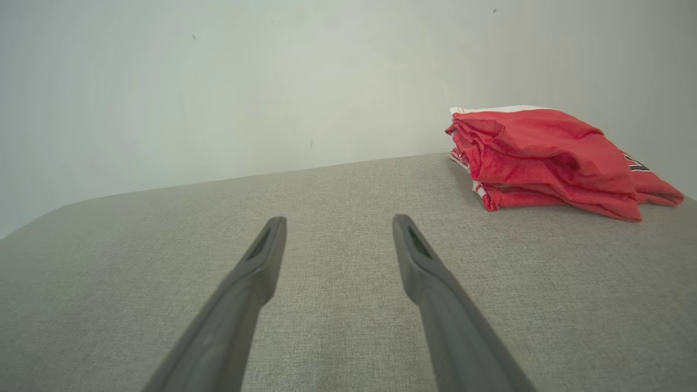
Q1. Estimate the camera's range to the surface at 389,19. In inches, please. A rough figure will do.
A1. It's about 20 in away.

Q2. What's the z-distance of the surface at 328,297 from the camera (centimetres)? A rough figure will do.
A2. It's 21 cm away.

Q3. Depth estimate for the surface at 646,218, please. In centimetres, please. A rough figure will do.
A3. 24 cm, roughly.

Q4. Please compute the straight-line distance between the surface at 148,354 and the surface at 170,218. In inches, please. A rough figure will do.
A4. Straight line: 8 in.

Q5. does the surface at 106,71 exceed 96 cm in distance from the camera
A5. No.

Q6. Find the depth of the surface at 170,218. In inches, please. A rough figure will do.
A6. The camera is 13 in from the surface at 170,218.

